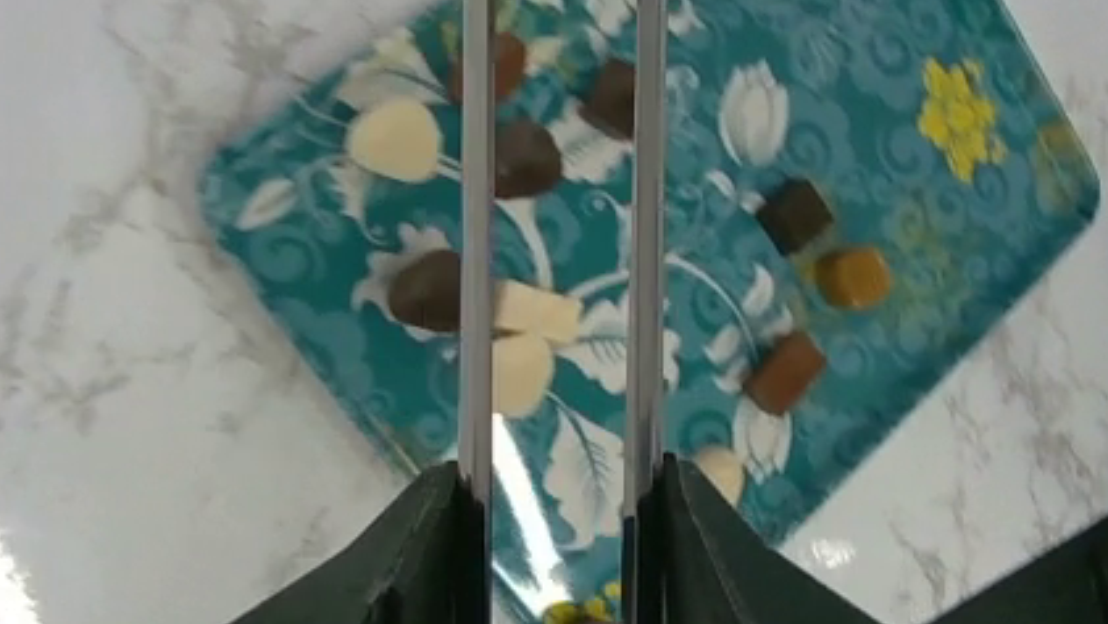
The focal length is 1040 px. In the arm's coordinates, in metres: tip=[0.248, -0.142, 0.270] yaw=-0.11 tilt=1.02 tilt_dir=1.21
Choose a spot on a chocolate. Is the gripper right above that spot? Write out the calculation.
Chocolate: at (777, 385)
Spot straight below the gripper: (306, 462)
Offset right in the image ≈ 0.195 m
Offset up in the image ≈ 0.032 m
Image right, in the arm's axes = (cos(yaw), sin(yaw)) = (cos(-0.11), sin(-0.11)) = (0.994, -0.110)
Image up, in the arm's axes = (-sin(yaw), cos(yaw)) = (0.110, 0.994)
Move = offset right × image right + offset up × image up = 0.195 × (0.994, -0.110) + 0.032 × (0.110, 0.994) = (0.197, 0.010) m
Goal = tip + move = (0.248, -0.142) + (0.197, 0.010) = (0.445, -0.132) m
Length of the move = √(0.197² + 0.010²) = 0.197 m
Lined up (within 0.02 m)? 0.197 ≥ 0.02, so no
